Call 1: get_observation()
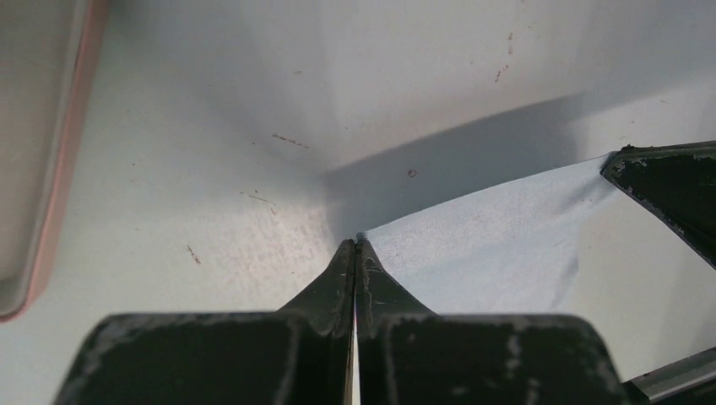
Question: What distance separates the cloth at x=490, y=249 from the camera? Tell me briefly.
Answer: Looks like 7.4in.

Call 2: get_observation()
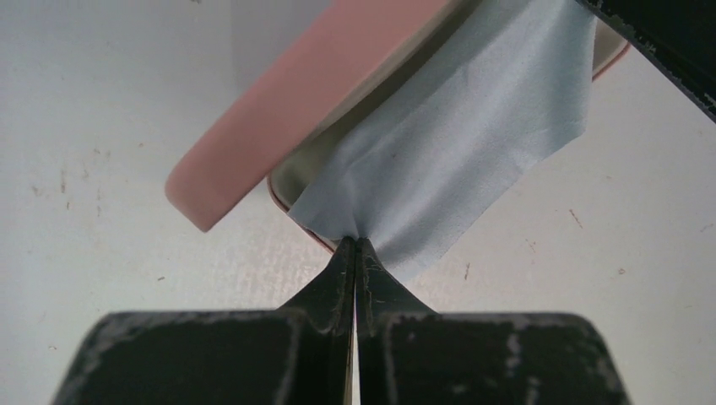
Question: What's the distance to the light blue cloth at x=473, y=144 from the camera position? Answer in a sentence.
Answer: It's about 5.9in away.

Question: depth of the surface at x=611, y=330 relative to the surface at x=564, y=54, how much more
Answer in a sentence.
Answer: The surface at x=611, y=330 is farther by 3.8in.

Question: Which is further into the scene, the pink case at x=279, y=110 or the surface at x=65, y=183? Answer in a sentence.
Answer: It's the surface at x=65, y=183.

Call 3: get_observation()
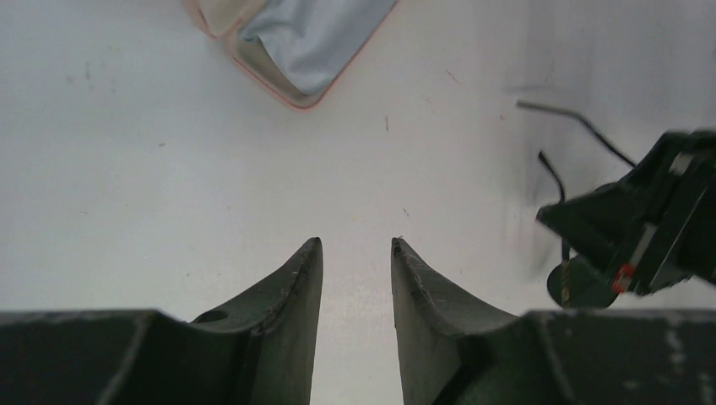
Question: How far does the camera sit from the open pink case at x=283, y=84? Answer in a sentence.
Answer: That's 9.3in.

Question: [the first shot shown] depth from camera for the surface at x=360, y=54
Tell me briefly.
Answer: Depth: 5.5in.

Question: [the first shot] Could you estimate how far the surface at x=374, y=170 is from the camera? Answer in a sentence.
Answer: It's roughly 6.5in from the lens.

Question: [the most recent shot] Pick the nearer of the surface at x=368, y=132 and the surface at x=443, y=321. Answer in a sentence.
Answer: The surface at x=443, y=321 is nearer the lens.

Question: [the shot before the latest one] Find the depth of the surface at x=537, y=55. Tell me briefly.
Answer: About 5.5in.

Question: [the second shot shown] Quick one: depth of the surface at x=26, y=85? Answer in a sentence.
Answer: That's 5.1in.

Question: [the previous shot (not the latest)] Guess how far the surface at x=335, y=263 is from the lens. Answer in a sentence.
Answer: It's about 4.5in away.

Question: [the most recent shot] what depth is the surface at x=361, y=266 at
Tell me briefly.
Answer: About 11.0in.

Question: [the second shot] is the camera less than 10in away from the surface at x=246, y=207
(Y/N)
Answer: Y

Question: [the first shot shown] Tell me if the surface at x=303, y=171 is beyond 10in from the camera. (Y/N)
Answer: N

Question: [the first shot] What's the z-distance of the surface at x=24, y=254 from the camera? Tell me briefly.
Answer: Close to 5.6in.

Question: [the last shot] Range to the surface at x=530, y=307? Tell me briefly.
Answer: 13.4in, roughly.

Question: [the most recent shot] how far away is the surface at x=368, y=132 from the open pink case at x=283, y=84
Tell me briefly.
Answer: Just about 2.7in.

